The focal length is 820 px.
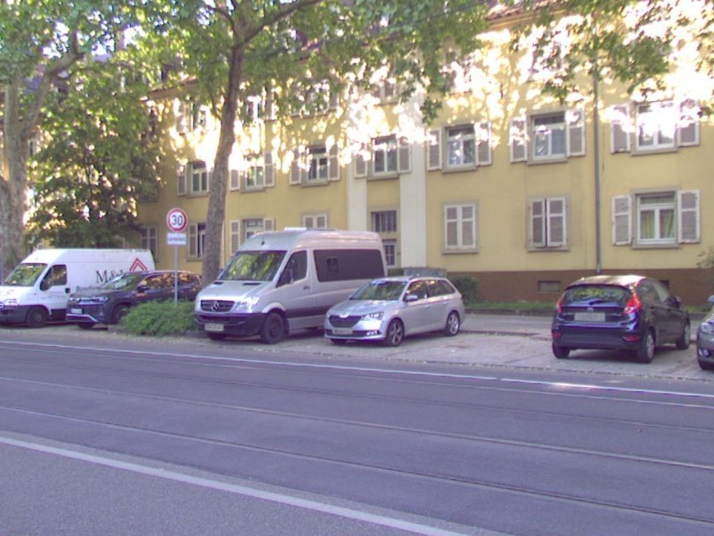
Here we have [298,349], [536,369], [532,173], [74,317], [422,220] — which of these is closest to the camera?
[536,369]

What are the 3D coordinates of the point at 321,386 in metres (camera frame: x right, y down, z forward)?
(-0.47, 1.48, 10.57)

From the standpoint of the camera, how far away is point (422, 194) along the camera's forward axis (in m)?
31.4

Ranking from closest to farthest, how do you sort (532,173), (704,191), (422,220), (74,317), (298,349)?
(298,349), (74,317), (704,191), (532,173), (422,220)

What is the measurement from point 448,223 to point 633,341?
17.0m

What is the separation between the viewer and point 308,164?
3497 centimetres

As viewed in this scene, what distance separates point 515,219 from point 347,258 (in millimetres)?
10335

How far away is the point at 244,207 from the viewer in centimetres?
3652

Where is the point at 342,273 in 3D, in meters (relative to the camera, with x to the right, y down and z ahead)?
(-0.39, 0.12, 20.40)

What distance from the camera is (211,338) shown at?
19.0 meters

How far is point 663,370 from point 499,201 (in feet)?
54.1

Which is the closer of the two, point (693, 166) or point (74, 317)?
point (74, 317)

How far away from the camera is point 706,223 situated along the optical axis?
2592 centimetres

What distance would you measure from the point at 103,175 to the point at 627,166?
22754 millimetres

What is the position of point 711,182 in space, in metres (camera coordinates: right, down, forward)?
(10.73, -2.53, 25.86)

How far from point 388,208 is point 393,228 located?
0.86 meters

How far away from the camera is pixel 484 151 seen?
30005 millimetres

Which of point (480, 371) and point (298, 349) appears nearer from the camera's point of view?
point (480, 371)

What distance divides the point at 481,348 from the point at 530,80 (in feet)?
46.5

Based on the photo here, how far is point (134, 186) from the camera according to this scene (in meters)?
37.7

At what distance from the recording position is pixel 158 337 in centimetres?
2005

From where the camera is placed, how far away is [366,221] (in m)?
32.8

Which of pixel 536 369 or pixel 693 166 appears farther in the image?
pixel 693 166
